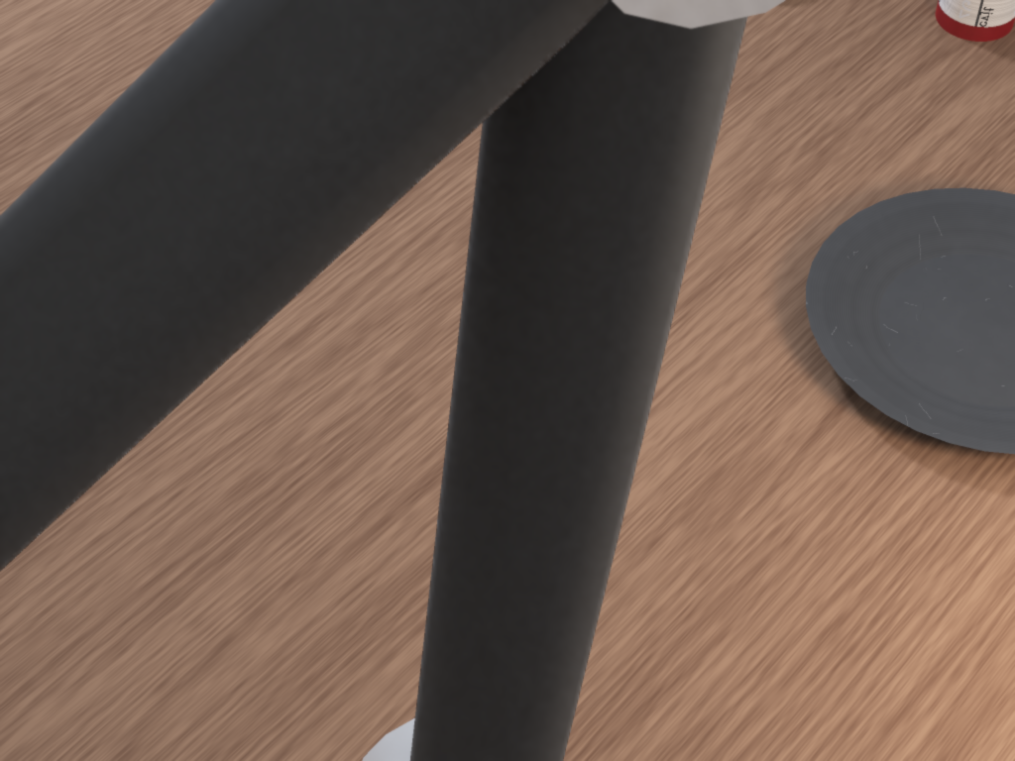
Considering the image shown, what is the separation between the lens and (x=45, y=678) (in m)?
0.95

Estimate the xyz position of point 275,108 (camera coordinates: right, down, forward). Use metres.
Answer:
(-0.049, -0.058, 0.342)

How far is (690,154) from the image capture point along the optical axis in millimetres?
400

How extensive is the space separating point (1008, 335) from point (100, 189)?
2.912 feet

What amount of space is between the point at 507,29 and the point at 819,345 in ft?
2.58

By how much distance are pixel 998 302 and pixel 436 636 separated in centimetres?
70.3

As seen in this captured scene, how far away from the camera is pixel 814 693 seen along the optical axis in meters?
0.94

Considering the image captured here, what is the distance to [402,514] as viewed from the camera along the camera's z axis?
1030mm

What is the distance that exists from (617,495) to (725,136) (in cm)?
81.7

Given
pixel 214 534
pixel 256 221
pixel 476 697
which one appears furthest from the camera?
pixel 214 534

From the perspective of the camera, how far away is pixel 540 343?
0.44 metres

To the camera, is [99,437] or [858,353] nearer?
[99,437]

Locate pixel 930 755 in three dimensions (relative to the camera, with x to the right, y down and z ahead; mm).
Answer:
(241, 214, 916)

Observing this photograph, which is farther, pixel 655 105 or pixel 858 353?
pixel 858 353

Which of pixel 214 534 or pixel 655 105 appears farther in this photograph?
pixel 214 534

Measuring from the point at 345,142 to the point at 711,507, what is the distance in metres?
0.72

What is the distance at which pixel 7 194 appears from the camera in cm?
123.4

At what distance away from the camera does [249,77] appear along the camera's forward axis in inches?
13.49

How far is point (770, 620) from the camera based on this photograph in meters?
0.98

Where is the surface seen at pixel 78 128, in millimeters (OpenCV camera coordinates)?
(-342, -201, 1285)

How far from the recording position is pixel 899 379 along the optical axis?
3.584ft

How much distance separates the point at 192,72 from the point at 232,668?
660 mm

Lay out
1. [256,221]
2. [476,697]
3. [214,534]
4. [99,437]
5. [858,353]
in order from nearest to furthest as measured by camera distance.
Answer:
1. [256,221]
2. [99,437]
3. [476,697]
4. [214,534]
5. [858,353]
